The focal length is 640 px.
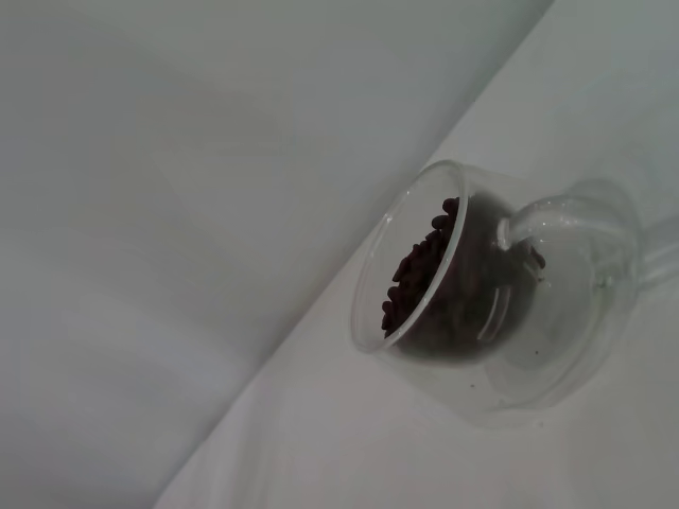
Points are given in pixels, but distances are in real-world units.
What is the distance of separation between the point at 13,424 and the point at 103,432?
104 millimetres

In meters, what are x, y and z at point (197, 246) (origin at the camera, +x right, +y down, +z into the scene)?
(-0.137, -0.009, 0.594)

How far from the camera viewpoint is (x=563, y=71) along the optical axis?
0.367 m

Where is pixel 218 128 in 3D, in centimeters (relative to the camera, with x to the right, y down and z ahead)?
(-10.3, -10.2, 51.5)

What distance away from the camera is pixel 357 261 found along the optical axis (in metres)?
0.562

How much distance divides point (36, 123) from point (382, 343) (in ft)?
1.304

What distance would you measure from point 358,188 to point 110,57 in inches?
8.52

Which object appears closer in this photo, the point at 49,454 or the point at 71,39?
the point at 71,39

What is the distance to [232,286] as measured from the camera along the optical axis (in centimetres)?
62.6

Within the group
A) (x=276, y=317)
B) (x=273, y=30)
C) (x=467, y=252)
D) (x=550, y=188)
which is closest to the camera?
(x=467, y=252)

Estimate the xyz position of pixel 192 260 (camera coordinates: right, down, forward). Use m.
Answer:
(-0.145, 0.004, 0.604)

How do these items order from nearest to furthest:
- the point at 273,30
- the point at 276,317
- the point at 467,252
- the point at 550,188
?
the point at 467,252 → the point at 550,188 → the point at 273,30 → the point at 276,317

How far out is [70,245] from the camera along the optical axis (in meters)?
0.594

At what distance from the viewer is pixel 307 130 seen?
0.516m

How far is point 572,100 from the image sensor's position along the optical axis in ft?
1.126

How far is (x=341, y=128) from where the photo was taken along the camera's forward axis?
0.515 meters

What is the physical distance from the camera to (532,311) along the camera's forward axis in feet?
0.825

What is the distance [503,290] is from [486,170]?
182 mm

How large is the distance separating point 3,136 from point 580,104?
0.439m

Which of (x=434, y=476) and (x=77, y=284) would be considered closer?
(x=434, y=476)

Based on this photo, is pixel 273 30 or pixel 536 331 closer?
pixel 536 331

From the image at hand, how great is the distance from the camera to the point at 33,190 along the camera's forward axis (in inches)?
21.84

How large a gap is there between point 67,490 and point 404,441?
2.224 ft
